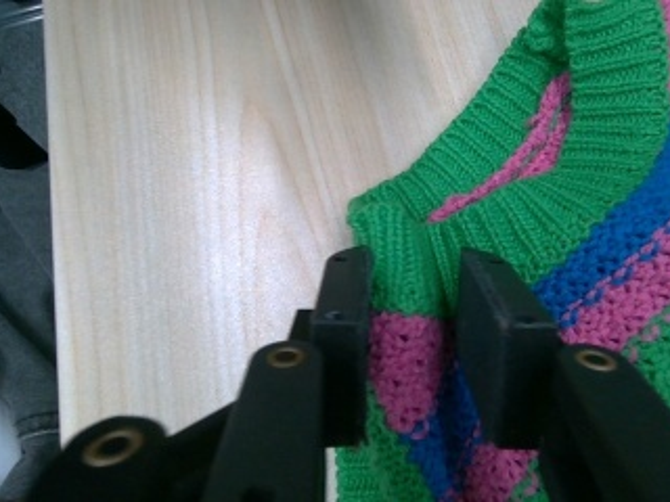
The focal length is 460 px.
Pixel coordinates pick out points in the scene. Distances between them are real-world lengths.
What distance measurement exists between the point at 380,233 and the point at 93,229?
98 millimetres

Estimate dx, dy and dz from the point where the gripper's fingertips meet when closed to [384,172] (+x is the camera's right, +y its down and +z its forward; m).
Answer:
(-0.002, -0.030, 0.023)

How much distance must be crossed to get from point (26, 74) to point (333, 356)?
1.25 meters

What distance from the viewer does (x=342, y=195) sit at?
0.13 m

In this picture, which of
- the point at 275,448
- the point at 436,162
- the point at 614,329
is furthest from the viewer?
the point at 436,162

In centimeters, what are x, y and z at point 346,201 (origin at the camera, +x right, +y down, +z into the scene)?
(0.4, -1.4, 13.4)

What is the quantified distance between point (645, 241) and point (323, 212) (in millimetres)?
82

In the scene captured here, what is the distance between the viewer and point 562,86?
4.80 inches

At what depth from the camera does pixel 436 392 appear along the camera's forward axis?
0.08 meters

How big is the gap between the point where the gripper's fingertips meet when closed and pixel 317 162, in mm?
49

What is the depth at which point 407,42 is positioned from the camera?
145 millimetres

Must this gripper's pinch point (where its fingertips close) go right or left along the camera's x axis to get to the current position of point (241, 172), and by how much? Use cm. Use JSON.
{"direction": "left", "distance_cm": 4.6}

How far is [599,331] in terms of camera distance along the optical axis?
0.264 ft

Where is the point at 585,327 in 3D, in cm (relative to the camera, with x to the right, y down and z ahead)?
(4.7, 1.4, 8.1)

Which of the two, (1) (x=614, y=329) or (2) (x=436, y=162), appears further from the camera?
(2) (x=436, y=162)

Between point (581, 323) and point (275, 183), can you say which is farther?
point (275, 183)

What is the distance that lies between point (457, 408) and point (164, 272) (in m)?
0.09

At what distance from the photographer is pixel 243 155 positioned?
0.14 m

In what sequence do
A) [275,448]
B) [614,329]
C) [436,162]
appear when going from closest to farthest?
[275,448], [614,329], [436,162]

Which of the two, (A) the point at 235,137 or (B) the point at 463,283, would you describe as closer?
(B) the point at 463,283

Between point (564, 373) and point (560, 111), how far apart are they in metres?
0.08

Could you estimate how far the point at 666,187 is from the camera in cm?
8.8

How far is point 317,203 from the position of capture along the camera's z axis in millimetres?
135

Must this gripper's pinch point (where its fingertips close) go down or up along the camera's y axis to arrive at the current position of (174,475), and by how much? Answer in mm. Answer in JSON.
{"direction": "down", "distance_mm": 21}

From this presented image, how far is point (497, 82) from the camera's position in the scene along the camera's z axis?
127 millimetres

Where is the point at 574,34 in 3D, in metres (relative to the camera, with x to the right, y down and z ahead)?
(0.054, -0.049, 0.098)

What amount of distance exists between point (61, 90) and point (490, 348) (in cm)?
16.8
